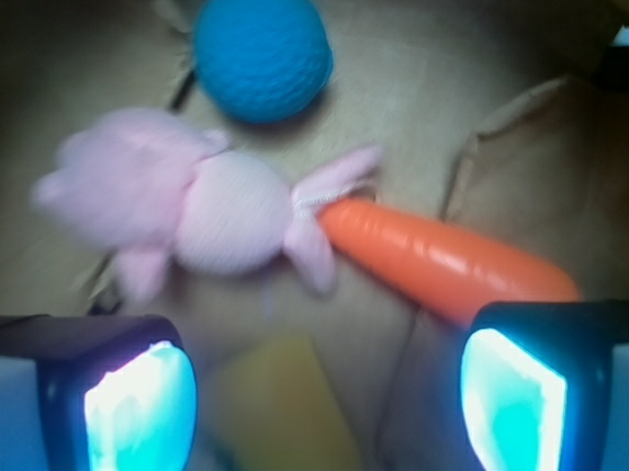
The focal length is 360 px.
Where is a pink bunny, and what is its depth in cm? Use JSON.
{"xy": [153, 190], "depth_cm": 9.0}
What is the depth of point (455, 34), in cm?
12.7
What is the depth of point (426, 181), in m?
0.126
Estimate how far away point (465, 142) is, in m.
0.126
